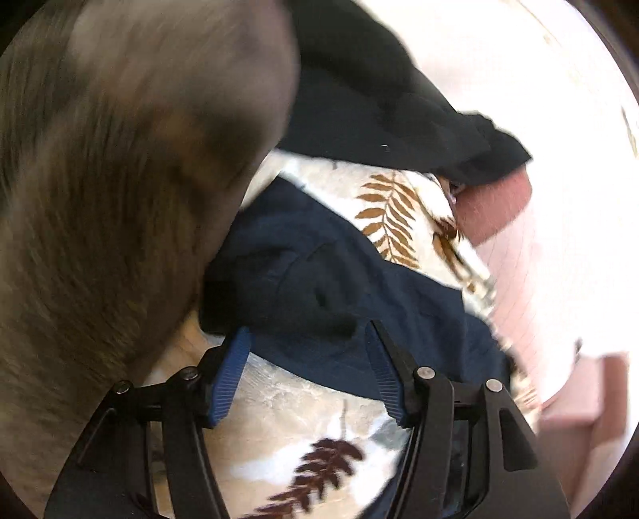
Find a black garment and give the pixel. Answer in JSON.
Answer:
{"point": [383, 104]}
